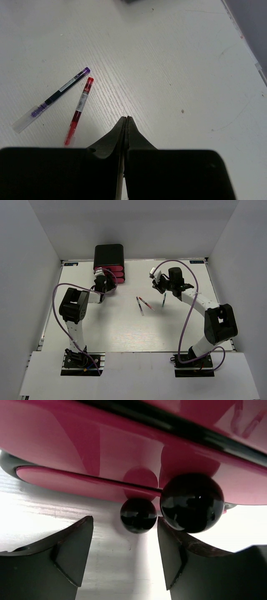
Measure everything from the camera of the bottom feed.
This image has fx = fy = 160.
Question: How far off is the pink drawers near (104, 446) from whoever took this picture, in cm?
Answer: Estimated at 6.5 centimetres.

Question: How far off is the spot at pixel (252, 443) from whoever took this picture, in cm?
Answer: Estimated at 5.9 centimetres.

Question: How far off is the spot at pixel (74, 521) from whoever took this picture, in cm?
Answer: Estimated at 15.0 centimetres.

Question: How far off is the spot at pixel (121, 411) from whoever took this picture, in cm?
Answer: Estimated at 5.0 centimetres.

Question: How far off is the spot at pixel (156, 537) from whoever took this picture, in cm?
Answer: Estimated at 18.0 centimetres.

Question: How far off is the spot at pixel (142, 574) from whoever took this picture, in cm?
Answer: Estimated at 16.7 centimetres.

